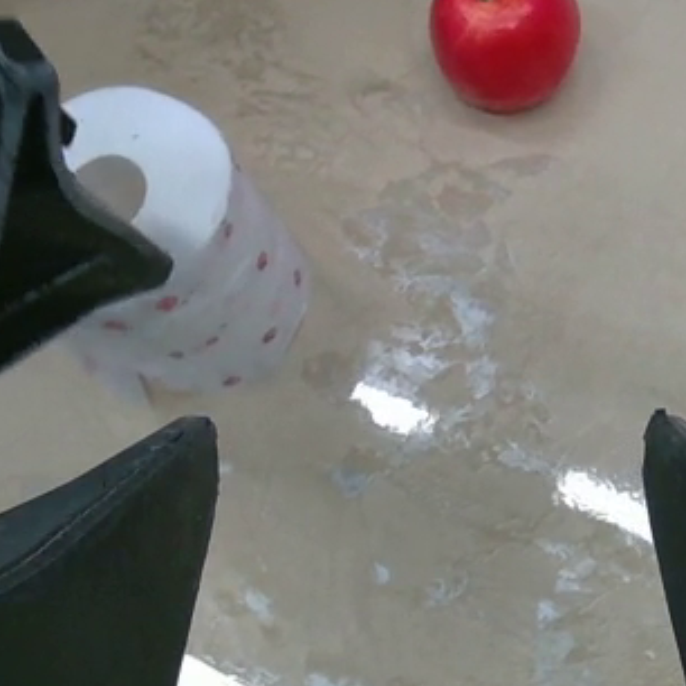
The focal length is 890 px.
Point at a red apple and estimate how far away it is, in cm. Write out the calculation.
Location: (503, 7)
Endpoints: (431, 30), (579, 30)
Size in the image = 579 - 431 = 148 px
Actual size ≈ 7.4 cm
Distance from the camera = focal length * actual size / size in the image = 890 * 7.4 / 148 = 44.5 cm
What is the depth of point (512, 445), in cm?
41.7
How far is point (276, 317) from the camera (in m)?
0.43
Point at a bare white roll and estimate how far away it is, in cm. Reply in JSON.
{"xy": [220, 326], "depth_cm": 39.5}
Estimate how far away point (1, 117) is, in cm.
18.3
